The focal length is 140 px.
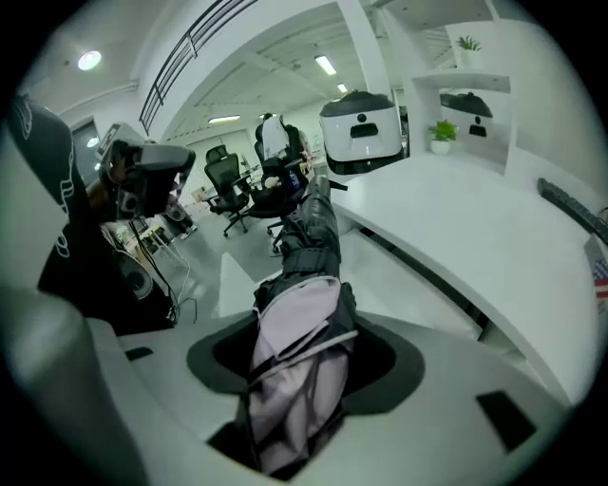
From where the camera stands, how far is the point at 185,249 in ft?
7.444

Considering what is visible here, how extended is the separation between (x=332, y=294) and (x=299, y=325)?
0.027 meters

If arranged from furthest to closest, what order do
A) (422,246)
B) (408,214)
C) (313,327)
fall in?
1. (408,214)
2. (422,246)
3. (313,327)

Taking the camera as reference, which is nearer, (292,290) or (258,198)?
(292,290)

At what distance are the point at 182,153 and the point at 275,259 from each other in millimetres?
1286

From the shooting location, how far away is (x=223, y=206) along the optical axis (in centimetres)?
172.7

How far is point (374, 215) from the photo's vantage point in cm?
19.4

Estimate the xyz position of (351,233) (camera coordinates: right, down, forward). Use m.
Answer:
(0.124, -0.022, 0.363)

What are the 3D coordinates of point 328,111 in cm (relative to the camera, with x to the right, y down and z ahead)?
(14.5, -79.5, 69.4)

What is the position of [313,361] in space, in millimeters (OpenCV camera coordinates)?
(4, 62, 62)

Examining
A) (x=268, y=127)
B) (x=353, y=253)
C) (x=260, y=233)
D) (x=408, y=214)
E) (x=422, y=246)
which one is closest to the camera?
(x=422, y=246)

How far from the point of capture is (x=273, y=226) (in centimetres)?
173.0

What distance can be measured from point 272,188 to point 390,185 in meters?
1.060

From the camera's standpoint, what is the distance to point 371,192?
0.247 m

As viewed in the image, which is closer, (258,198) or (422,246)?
(422,246)

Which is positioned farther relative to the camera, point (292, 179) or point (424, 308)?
point (292, 179)

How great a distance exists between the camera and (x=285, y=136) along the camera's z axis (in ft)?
3.706

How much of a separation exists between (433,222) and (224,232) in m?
2.358

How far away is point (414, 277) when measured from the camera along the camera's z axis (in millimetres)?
222

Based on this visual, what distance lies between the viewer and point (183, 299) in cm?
131.8

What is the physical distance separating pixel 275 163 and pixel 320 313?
4.450 feet

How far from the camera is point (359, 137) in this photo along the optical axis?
2.356 feet

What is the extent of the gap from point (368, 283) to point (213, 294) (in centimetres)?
152.8
